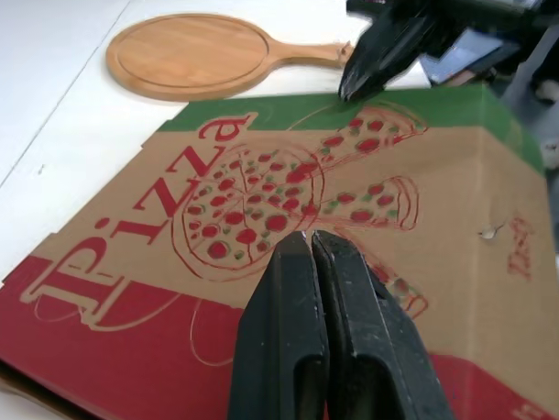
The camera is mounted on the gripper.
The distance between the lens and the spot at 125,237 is 17.5 centimeters.
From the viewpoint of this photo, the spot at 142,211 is 18.8 centimeters away.
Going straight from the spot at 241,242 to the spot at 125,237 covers 6.3 centimeters.
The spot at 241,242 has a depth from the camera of 15.4 centimeters.
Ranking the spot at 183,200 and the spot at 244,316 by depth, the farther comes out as the spot at 183,200.
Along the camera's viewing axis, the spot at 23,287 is 16.2 centimeters out.
